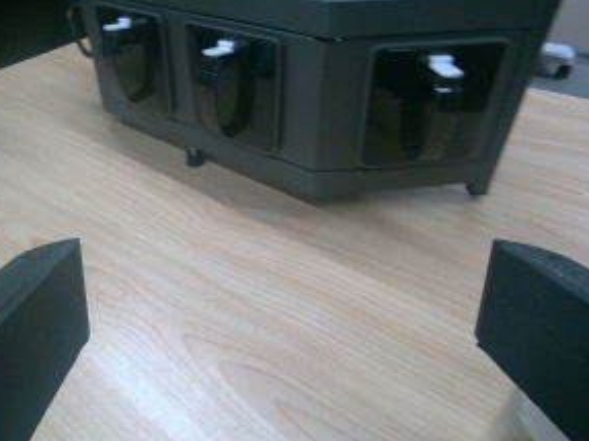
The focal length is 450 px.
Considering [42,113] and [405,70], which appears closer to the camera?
[405,70]

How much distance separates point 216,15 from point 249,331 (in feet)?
0.712

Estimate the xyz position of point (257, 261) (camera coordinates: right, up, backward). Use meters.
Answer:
(-0.028, -0.030, -0.328)

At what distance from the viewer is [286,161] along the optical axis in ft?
1.127

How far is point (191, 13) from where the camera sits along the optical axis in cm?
32.0

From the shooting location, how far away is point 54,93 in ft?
1.838

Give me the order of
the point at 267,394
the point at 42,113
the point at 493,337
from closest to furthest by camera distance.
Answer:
the point at 493,337, the point at 267,394, the point at 42,113

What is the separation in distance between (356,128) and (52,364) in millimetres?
279

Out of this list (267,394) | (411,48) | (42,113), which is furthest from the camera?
(42,113)

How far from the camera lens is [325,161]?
1.109 ft

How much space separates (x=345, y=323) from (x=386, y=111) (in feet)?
0.477

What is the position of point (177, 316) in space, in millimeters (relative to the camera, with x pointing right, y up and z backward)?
(-77, -63, -286)

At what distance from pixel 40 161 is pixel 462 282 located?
40.5cm

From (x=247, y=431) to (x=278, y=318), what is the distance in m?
0.076

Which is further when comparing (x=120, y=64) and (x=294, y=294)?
(x=120, y=64)

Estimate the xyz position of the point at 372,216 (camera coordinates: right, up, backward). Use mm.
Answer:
(62, 3, -373)

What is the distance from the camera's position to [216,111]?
0.337 m

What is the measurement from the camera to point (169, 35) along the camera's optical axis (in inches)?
13.56

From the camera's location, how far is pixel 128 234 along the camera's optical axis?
1.137 feet

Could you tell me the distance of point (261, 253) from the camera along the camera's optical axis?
13.18 inches

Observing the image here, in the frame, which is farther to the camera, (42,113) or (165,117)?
(42,113)

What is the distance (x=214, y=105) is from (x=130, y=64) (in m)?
0.099

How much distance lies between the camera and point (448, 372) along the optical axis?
0.264m
